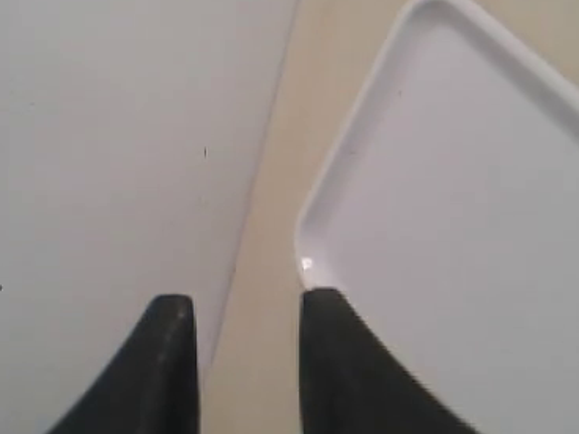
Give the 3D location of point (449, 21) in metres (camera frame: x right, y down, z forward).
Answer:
(0.078, -0.095, 0.377)

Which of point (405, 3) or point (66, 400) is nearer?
point (405, 3)

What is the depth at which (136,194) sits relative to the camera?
0.49 m

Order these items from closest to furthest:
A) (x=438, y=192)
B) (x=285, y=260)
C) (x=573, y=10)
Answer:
(x=573, y=10), (x=438, y=192), (x=285, y=260)

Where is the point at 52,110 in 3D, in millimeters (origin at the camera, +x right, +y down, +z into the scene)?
(-134, -60, 429)

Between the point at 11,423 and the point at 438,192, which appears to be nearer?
the point at 438,192

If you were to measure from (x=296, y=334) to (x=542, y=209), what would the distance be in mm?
206

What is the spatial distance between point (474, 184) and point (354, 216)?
0.291ft

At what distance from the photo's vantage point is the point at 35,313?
492 mm

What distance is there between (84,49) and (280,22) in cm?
13.2

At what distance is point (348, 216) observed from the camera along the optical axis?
17.68 inches

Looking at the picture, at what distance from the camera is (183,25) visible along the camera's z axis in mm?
449

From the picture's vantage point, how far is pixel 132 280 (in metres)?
0.52

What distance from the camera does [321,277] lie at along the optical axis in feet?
1.53

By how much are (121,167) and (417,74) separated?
0.19 metres

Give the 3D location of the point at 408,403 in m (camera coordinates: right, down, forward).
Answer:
(0.013, 0.020, 0.087)

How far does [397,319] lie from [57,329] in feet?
0.74

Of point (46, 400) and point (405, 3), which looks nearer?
point (405, 3)

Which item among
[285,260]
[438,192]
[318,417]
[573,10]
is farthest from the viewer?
[285,260]

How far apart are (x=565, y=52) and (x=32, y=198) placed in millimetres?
298

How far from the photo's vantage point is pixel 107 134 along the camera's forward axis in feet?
1.50

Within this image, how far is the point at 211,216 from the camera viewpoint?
1.754 feet

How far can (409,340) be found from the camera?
41.3cm
